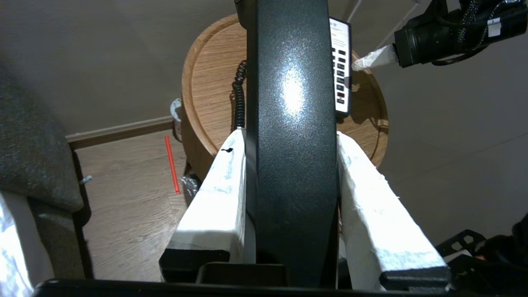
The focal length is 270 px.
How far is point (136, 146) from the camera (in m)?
1.038
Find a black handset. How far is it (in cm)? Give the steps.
Position in the image: (293, 123)
Edge pixels: (246, 146), (336, 141)
Span in pixels = √((336 − 246)² + (146 − 141)²) = 90 px
Physical span ≈ 3.2 cm
Depth = focal length × physical span ÷ span in pixels = 270 × 3.2 ÷ 90 = 9.6 cm
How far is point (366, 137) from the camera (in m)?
0.516
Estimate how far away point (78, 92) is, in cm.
71.3
